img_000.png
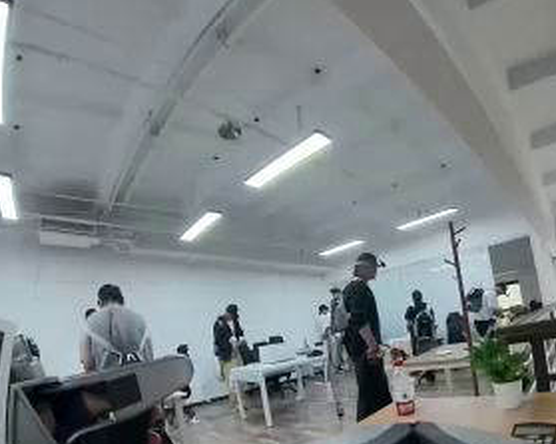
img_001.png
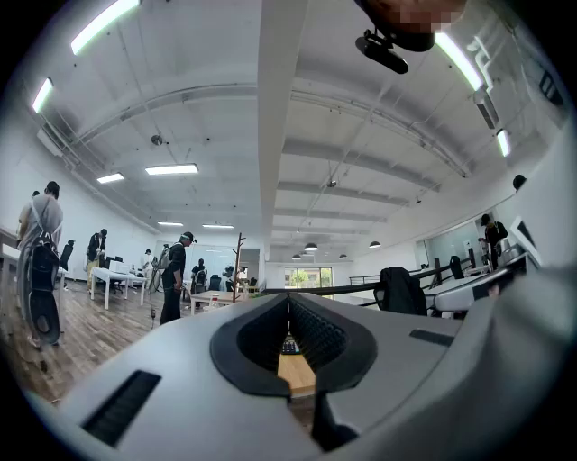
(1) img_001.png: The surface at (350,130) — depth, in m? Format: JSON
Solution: {"result_m": 2.20}
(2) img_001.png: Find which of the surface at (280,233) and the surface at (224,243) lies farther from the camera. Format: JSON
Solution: {"result": "surface at (280,233)"}
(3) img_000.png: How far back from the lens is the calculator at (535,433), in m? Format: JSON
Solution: {"result_m": 0.39}
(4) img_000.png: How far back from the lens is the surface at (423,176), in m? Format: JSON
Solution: {"result_m": 5.22}
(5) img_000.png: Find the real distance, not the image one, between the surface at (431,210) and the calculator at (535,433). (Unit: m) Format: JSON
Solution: {"result_m": 6.04}
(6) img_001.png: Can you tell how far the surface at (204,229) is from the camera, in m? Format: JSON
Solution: {"result_m": 5.71}
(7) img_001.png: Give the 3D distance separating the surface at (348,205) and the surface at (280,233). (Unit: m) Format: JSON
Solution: {"result_m": 3.44}
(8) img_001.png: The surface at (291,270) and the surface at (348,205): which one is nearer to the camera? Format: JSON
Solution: {"result": "surface at (348,205)"}
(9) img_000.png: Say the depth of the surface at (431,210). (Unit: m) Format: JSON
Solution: {"result_m": 5.78}
